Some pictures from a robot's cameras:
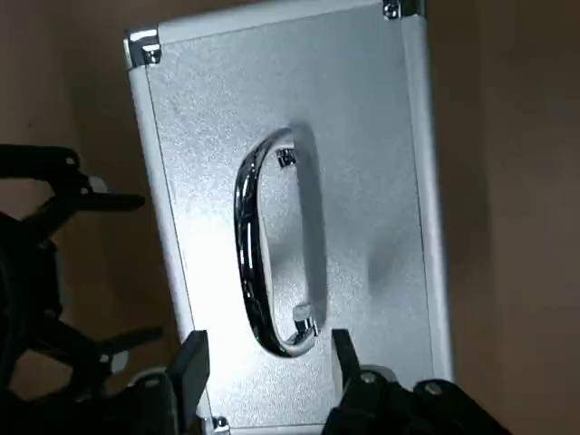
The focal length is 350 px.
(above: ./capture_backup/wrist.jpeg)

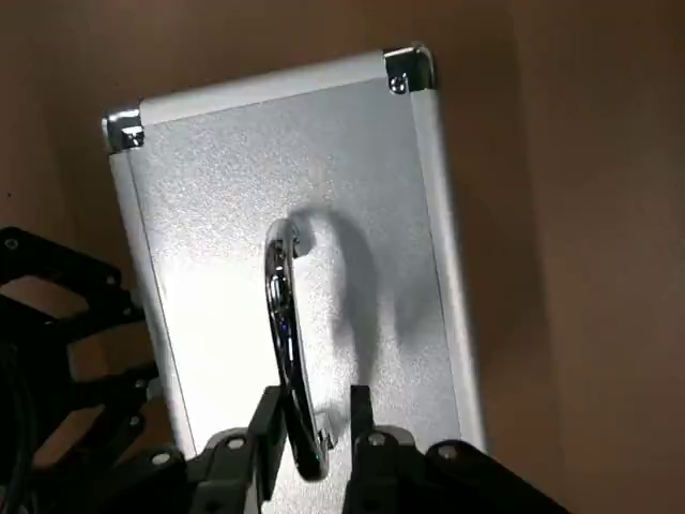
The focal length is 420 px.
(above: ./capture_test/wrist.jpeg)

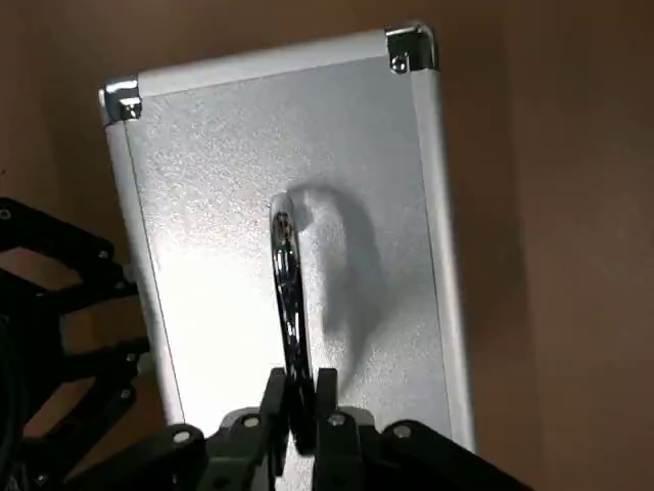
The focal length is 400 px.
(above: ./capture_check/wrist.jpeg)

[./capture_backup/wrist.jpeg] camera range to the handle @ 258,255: 0.143 metres
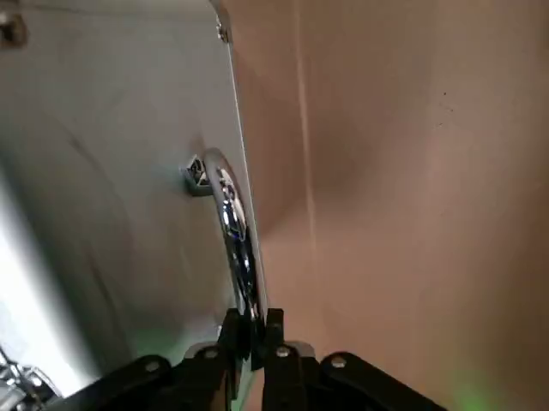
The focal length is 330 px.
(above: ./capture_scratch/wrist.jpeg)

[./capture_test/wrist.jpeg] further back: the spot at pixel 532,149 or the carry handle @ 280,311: The spot at pixel 532,149
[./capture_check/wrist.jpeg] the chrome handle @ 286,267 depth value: 0.140 metres
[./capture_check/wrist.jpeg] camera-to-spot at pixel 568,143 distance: 0.320 metres
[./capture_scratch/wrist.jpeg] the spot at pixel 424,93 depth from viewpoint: 0.314 metres
